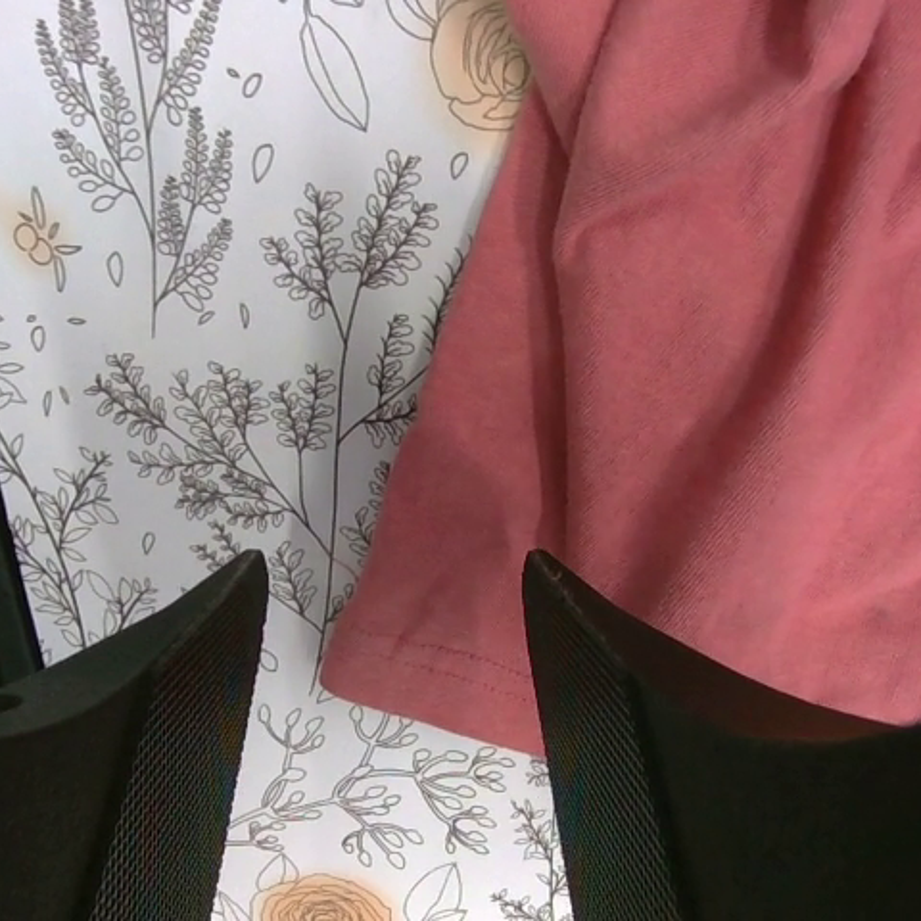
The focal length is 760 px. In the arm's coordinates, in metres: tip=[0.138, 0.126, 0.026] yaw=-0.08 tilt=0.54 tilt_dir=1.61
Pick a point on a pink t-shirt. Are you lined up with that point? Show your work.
Pink t-shirt: at (720, 384)
Where the gripper would land: (397, 539)
Error right in the image ≈ 0.059 m
Error up in the image ≈ 0.037 m
Image right, in the arm's axes = (cos(yaw), sin(yaw)) = (cos(-0.08), sin(-0.08)) = (0.997, -0.080)
Image up, in the arm's axes = (-sin(yaw), cos(yaw)) = (0.080, 0.997)
Move = error right × image right + error up × image up = 0.059 × (0.997, -0.080) + 0.037 × (0.080, 0.997) = (0.062, 0.032) m
New position = tip + move = (0.138, 0.126) + (0.062, 0.032) = (0.200, 0.158) m
Distance to move = √(0.062² + 0.032²) = 0.070 m
Lined up (within 0.02 m)? 0.070 ≥ 0.02, so no
